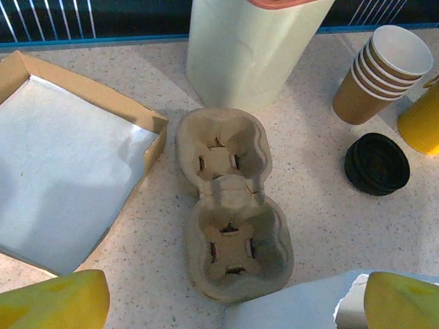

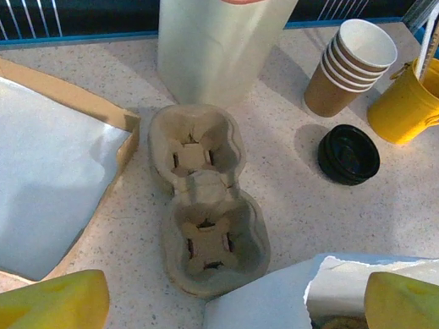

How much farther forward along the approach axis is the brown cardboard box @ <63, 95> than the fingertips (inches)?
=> 13.3 in.
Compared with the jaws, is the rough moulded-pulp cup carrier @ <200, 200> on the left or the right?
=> Left.
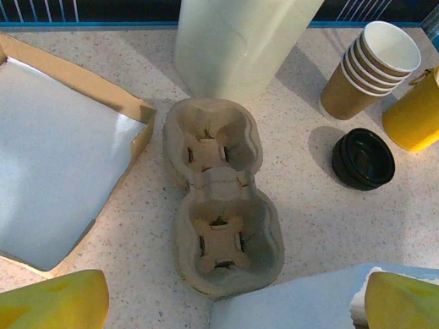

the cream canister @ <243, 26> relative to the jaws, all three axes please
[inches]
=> Right: 0.3 in, then up: 2.0 in, then forward: 11.9 in.
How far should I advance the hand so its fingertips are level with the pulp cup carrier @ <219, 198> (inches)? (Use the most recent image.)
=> 8.5 in.
